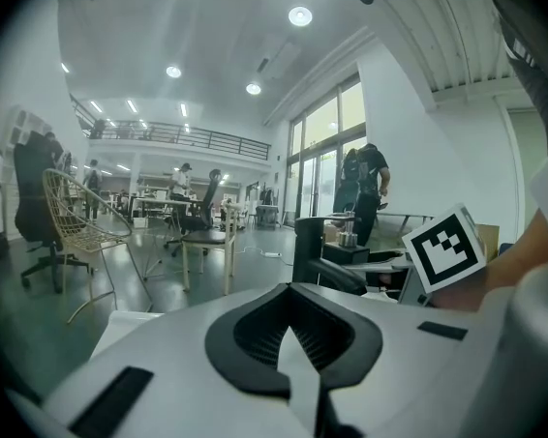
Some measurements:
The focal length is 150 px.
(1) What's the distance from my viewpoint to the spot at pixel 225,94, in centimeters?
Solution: The camera is 444.7 cm from the spot at pixel 225,94.
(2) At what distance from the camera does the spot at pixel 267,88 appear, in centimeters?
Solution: 415.0 cm.
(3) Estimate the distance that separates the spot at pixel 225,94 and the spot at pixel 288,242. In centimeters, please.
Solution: approx 589.1 cm
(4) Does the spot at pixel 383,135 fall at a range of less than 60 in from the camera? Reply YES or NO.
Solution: NO
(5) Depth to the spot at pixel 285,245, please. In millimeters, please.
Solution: About 2745 mm from the camera.
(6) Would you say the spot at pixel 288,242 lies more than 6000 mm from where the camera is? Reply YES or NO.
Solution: NO
